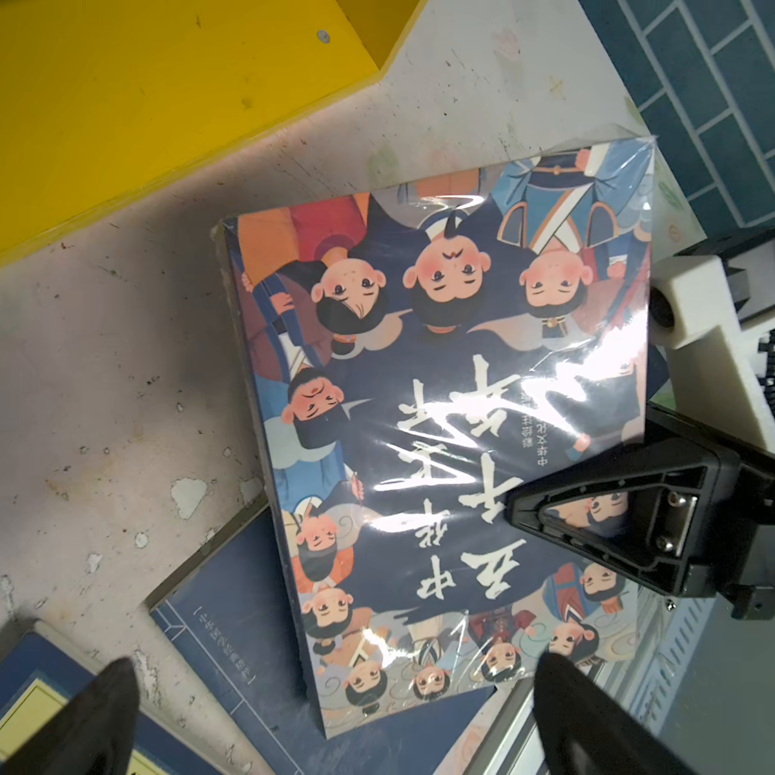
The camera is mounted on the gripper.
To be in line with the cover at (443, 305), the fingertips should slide 48 millimetres to the right.
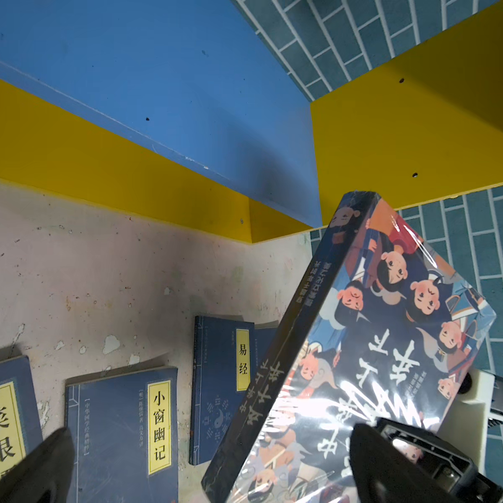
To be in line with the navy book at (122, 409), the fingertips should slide 92 millimetres to the left.
